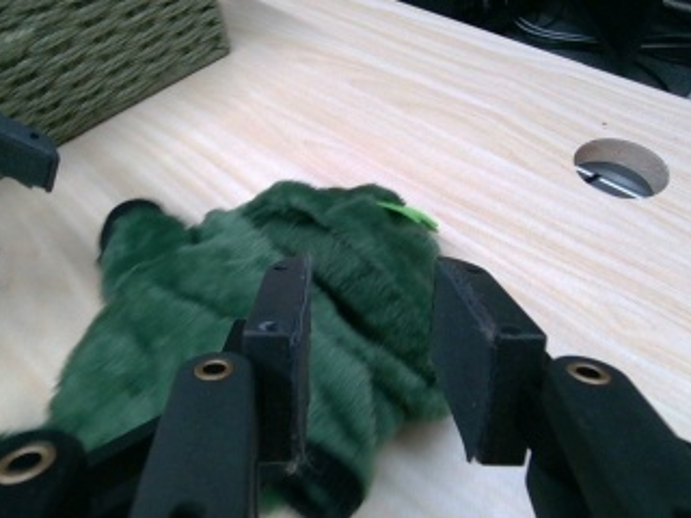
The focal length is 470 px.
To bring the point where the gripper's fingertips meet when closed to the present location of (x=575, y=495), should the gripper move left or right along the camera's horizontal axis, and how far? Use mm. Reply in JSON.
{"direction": "right", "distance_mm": 26}

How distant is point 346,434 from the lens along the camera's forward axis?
0.143 meters

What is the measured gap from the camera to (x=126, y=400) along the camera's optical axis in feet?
0.528

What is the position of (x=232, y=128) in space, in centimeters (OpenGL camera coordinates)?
(-7.7, 8.8, -31.4)

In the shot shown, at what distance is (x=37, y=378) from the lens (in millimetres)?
212

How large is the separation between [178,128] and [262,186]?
0.290 ft

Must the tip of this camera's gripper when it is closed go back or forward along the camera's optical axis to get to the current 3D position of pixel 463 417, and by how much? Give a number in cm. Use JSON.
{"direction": "back", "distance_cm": 2.8}

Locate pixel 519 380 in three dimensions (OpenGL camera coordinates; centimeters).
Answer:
(2.7, -1.9, -7.4)

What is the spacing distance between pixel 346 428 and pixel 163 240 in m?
0.112

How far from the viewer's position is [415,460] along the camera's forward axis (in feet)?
0.612

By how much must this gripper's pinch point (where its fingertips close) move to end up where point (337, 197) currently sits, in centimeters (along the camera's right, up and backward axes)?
(-0.7, 3.3, -8.9)

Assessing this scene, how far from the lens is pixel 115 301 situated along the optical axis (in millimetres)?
188

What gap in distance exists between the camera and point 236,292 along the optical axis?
0.175 metres

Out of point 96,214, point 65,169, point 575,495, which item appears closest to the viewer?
point 575,495

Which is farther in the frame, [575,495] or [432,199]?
[432,199]

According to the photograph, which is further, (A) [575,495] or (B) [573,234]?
(B) [573,234]

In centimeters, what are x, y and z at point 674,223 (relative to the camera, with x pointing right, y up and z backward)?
(17.1, 1.9, -25.1)

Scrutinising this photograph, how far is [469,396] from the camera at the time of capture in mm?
82

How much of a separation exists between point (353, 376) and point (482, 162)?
7.15 inches

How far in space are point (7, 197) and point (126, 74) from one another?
113 millimetres

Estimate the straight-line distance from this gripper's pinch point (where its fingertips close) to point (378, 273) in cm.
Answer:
7.0

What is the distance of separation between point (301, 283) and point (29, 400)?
190 millimetres

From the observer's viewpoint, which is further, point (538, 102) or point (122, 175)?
point (538, 102)

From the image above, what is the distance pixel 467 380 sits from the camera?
0.083m

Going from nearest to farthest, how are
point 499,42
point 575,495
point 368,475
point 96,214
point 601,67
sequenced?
point 575,495 < point 368,475 < point 96,214 < point 499,42 < point 601,67

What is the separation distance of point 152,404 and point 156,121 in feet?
0.749

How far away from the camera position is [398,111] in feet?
1.037
